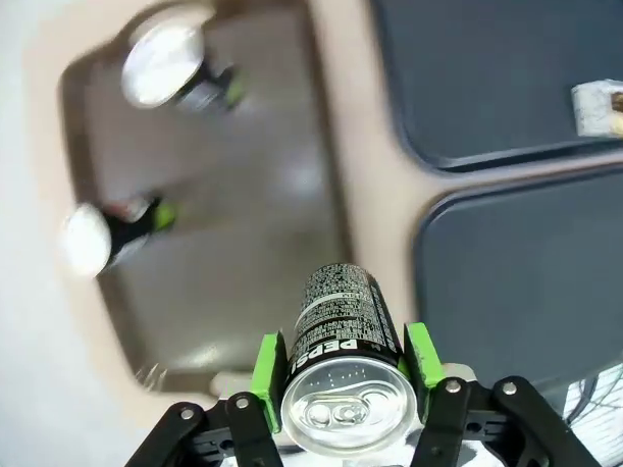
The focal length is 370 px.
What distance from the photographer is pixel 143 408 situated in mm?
432

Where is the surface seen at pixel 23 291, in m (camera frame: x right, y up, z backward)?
(-0.416, -0.077, -0.413)

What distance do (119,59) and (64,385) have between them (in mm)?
470

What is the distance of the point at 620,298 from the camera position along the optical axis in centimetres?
33.5

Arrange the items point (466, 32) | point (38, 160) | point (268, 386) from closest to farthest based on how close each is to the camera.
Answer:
point (268, 386)
point (466, 32)
point (38, 160)

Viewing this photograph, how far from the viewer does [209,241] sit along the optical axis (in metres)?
0.361

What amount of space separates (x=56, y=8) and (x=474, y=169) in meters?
0.523

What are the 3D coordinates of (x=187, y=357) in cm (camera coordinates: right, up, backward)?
(-14.6, -14.3, -39.7)

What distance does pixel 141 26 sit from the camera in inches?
12.14

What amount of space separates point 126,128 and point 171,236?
123 millimetres

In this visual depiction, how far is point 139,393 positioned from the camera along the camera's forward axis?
426 mm

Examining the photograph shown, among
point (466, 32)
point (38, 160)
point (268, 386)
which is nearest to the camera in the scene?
point (268, 386)

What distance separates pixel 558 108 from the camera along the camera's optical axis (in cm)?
29.9

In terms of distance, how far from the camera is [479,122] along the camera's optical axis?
31.2 cm

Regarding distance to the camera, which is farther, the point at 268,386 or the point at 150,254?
the point at 150,254

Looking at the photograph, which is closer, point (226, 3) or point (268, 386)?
point (268, 386)

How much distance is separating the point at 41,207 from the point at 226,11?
1.056 ft

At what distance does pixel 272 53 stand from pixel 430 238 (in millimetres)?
230

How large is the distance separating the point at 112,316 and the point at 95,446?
31.8 centimetres

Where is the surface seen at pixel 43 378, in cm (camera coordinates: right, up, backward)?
(-43.7, -22.7, -45.0)

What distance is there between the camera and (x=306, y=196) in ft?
1.122

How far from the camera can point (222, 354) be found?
15.37 inches
